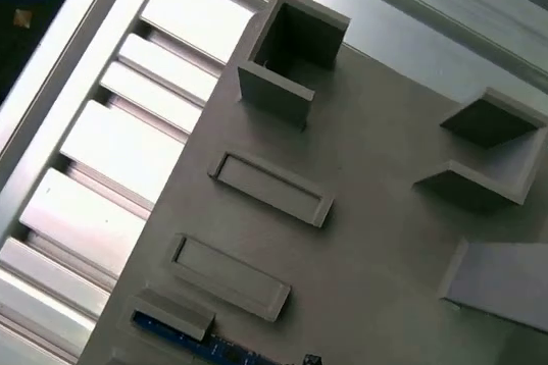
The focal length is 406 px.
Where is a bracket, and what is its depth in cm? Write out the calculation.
Pixel: (172, 312)
Edge pixels: (131, 300), (209, 326)
Size in the image = sqrt((209 - 131)**2 + (326 - 300)**2) = 82 px
True size ~ 3.5 cm
Depth = focal length * true size / size in the image = 406 * 3.5 / 82 = 17.3 cm
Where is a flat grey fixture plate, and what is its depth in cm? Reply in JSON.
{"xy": [375, 277], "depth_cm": 19.5}
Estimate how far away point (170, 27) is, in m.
0.206
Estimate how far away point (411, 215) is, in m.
0.196
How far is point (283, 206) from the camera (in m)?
0.186
